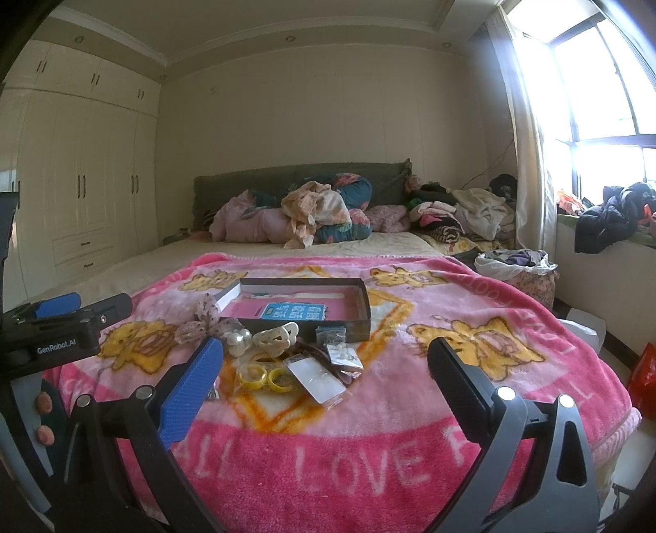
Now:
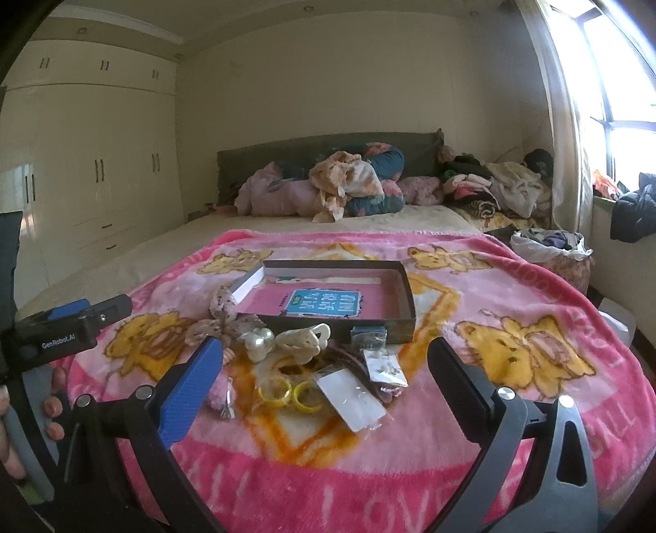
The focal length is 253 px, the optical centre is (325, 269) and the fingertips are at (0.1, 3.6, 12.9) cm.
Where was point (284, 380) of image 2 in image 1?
[260, 367]
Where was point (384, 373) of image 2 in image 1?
[343, 359]
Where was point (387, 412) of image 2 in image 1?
[347, 389]
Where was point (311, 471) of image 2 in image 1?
[284, 436]
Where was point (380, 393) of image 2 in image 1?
[341, 375]
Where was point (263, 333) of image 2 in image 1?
[242, 333]
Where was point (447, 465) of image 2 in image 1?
[401, 429]
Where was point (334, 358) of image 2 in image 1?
[302, 351]
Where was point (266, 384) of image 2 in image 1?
[245, 371]
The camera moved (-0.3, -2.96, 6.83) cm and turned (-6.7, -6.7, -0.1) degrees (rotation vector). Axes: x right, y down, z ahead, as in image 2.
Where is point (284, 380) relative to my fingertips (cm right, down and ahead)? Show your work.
In image 1: (260, 367)
Lens distortion: small
Without the rotation = (260, 367) rotated by (6.7, 6.7, 0.1) degrees = (292, 332)
Parallax in y = 332 - 380 = -48 px
Pixels from centre = 332 - 269 = 63 px
Depth = (focal length × move down - pixels from centre × move ahead) / parallax = (253 × (-2.96) - 63 × 6.83) / (-48) = (-748.88 - 430.29) / (-48) = -1179.17 / (-48) = 24.6 cm
Right of the camera ≈ -4.3 cm
Down from the camera ≈ 11.7 cm
From the fingertips = (right, down, depth) - fingertips = (-4.3, 11.7, 24.6) - (0.1, 3.6, 12.9) = (-4.4, 8.1, 11.7) cm
Between the fingers? no
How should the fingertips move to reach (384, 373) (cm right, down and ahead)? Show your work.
In image 1: (343, 359)
Lens distortion: too large to triangulate
Depth by eye ≈ 23.9 cm
Right of the camera ≈ 6.0 cm
Down from the camera ≈ 10.8 cm
From the fingertips = (right, down, depth) - fingertips = (6.0, 10.8, 23.9) - (0.1, 3.6, 12.9) = (5.9, 7.2, 11.0) cm
Between the fingers? no
